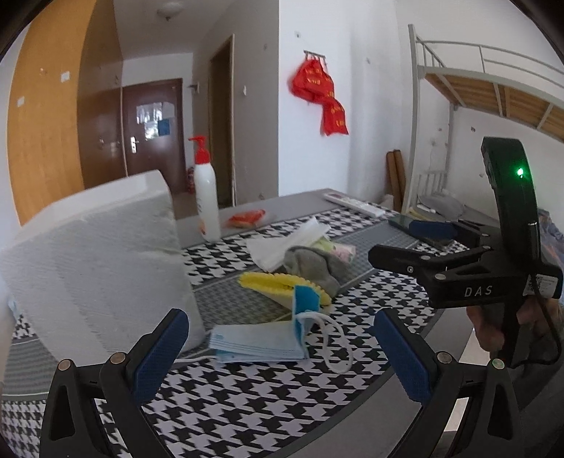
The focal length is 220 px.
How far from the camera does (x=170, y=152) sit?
324.3 cm

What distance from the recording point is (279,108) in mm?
1334

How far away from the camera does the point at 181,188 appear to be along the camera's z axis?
357.7cm

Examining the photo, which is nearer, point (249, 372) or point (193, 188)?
point (249, 372)

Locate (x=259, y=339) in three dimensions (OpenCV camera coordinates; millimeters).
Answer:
(-22, 108, 201)

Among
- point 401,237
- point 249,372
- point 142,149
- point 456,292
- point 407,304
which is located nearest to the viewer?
point 456,292

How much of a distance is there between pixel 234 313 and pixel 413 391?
229 mm

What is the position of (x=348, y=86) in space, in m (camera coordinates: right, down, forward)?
(0.548, -1.198, 1.545)

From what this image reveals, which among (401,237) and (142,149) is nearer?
(401,237)

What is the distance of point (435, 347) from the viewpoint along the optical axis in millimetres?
188

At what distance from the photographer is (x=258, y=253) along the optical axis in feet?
1.25

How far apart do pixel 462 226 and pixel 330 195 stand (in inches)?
19.43

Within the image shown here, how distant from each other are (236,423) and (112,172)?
3.58m

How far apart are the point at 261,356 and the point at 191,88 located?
4.00m

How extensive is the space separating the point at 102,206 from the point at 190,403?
0.18m

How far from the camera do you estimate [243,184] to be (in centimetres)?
206.0

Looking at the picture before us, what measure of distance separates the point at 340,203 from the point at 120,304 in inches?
22.56

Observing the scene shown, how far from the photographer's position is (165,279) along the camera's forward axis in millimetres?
159

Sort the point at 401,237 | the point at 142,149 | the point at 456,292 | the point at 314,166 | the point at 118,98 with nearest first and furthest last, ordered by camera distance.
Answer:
the point at 456,292
the point at 401,237
the point at 314,166
the point at 118,98
the point at 142,149

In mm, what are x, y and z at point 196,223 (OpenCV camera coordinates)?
(-200, -14, 503)

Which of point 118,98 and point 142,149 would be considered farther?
point 142,149

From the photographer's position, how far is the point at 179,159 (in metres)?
3.38

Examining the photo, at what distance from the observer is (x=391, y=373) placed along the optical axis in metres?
0.17
